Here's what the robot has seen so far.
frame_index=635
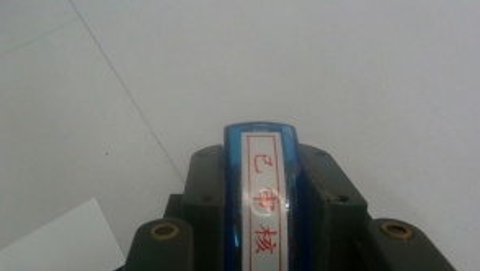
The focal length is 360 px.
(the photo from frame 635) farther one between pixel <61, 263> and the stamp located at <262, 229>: pixel <61, 263>
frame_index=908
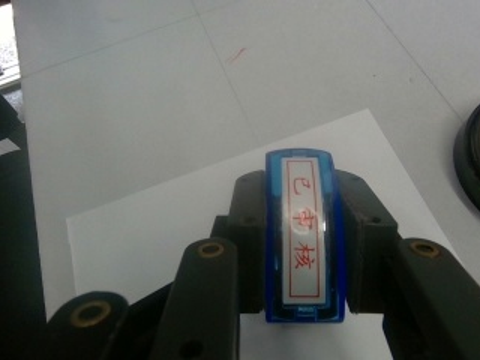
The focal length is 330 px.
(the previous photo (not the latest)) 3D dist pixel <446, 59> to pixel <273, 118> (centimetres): 9
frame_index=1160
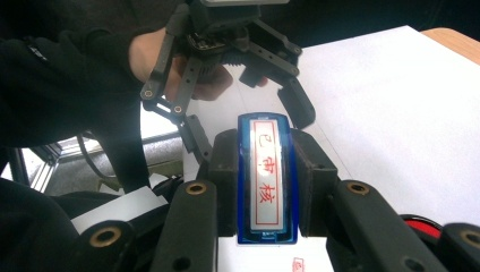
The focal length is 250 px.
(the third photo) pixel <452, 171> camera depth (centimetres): 28
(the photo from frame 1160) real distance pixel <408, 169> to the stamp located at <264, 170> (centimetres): 29
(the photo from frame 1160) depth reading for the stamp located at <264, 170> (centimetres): 8
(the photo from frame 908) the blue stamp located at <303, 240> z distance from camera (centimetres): 7
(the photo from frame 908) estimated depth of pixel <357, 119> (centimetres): 15
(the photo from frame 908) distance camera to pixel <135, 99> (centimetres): 18
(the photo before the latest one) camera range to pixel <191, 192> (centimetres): 15
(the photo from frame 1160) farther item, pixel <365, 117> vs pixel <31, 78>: pixel <365, 117>
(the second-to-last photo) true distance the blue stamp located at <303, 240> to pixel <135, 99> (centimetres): 14
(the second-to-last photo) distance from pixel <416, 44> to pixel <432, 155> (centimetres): 7
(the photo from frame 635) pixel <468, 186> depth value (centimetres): 16
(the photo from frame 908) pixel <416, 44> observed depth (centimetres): 16
